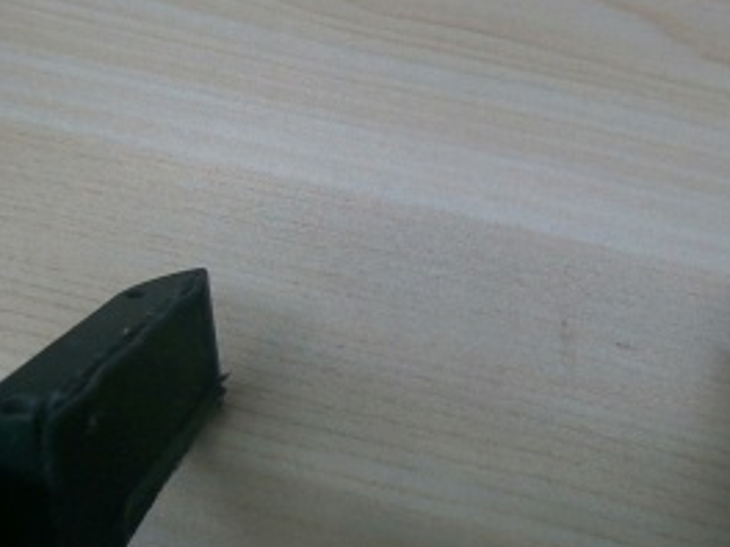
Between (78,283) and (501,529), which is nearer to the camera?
(501,529)

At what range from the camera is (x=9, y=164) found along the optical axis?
6.12 inches

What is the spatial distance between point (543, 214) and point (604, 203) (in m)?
0.01

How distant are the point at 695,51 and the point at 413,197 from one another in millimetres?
87

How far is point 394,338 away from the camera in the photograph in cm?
12.8

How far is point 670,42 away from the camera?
5.89 inches

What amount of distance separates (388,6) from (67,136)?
0.291ft

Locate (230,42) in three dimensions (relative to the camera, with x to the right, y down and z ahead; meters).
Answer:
(-0.035, -0.062, 0.164)

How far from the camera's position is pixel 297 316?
13.2 centimetres

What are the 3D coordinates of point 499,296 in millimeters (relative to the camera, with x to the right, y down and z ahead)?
(29, 5, 128)

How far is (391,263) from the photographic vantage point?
0.440ft

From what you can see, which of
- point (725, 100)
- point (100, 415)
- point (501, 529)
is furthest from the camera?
point (725, 100)

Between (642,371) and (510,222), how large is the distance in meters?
0.04

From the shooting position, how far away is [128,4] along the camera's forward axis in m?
0.17

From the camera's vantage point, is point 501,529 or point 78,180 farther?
point 78,180

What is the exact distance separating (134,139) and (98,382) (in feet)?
0.33

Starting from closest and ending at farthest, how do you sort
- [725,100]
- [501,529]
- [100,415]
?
[100,415] → [501,529] → [725,100]

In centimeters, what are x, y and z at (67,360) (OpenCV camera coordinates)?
(-3.2, 0.9, 7.0)

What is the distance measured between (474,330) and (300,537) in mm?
52

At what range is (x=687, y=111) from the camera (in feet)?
0.46

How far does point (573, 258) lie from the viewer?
129 millimetres

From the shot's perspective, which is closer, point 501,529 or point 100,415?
point 100,415

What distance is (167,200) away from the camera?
147 millimetres
